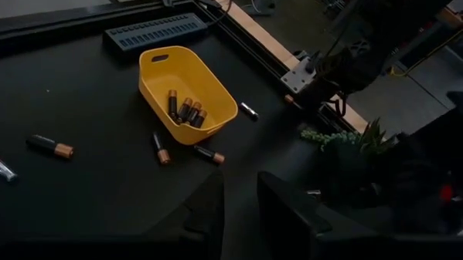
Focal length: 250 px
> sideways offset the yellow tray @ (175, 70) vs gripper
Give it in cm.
Roughly 8.4 centimetres to the left for the yellow tray @ (175, 70).
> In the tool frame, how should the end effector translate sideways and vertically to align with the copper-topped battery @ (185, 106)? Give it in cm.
The in-plane displacement from the gripper axis to the copper-topped battery @ (185, 106) amounts to 6.2 centimetres to the left and 3.5 centimetres down.
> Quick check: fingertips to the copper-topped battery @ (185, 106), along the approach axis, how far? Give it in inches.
Estimated 11.9 inches.
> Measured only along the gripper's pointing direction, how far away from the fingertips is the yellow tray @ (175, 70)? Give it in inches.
About 13.7 inches.
